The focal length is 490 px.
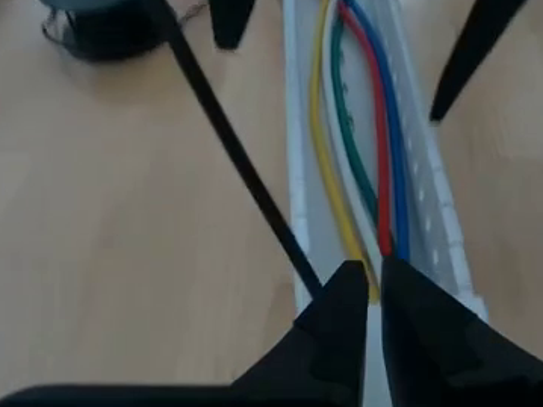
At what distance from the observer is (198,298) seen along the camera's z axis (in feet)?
0.637

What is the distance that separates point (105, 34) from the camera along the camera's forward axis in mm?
275

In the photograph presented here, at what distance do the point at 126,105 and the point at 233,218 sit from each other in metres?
0.096

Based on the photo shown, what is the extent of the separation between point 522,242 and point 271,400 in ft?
0.614

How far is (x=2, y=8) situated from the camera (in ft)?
1.055

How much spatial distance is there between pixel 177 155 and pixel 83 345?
94 mm

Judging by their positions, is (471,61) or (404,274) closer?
(404,274)

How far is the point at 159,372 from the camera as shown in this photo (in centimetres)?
17.9

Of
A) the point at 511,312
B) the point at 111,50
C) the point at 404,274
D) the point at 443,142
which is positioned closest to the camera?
the point at 404,274

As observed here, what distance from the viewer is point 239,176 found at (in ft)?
0.745

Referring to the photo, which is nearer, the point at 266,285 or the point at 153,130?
the point at 266,285

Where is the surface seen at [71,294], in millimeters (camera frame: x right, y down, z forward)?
(-78, 36, 203)

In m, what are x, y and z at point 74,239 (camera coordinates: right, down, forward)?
(-0.083, 0.015, 0.218)

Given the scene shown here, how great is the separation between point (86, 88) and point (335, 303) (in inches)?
9.27

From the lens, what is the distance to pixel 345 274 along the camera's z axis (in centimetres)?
9.3

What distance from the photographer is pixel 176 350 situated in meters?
0.183

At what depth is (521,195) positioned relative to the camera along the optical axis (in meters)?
0.204
